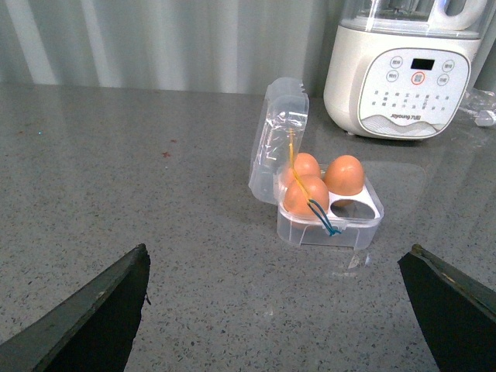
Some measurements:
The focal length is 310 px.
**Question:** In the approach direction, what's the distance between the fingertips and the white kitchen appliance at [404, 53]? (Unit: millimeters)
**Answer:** approximately 386 millimeters

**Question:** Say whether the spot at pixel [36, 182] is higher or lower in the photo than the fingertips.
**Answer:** higher

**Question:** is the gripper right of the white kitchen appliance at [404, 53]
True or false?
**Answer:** false

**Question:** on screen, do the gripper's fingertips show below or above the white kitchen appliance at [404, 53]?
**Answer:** below

